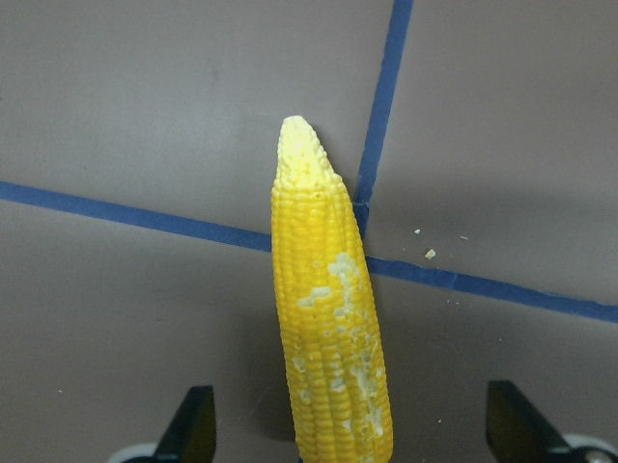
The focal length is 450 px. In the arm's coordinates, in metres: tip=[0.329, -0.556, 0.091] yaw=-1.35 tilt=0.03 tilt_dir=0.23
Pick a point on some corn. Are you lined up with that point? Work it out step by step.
Corn: at (335, 373)
Spot straight below the gripper: (339, 350)
Error right in the image ≈ -0.002 m
Error up in the image ≈ -0.011 m
Image right, in the arm's axes = (cos(yaw), sin(yaw)) = (cos(-1.35), sin(-1.35)) = (0.219, -0.976)
Image up, in the arm's axes = (-sin(yaw), cos(yaw)) = (0.976, 0.219)
Move = error right × image right + error up × image up = -0.002 × (0.219, -0.976) + (-0.011) × (0.976, 0.219) = (-0.011, 0.000) m
Goal = tip + move = (0.329, -0.556) + (-0.011, 0.000) = (0.318, -0.556) m
Distance to move = √((-0.011)² + 0.000²) = 0.011 m
Lined up (within 0.02 m)? 0.011 < 0.02, so yes
